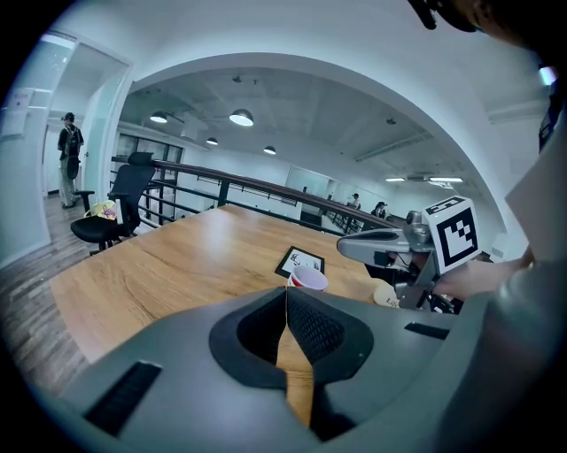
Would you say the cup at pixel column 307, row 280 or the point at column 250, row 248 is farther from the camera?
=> point at column 250, row 248
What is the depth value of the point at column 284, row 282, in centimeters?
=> 36
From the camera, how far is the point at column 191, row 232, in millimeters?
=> 445
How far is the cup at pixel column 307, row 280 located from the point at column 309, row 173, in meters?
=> 5.89
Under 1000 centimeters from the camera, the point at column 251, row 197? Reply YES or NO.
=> YES.
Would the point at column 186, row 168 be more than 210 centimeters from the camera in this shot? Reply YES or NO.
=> NO.
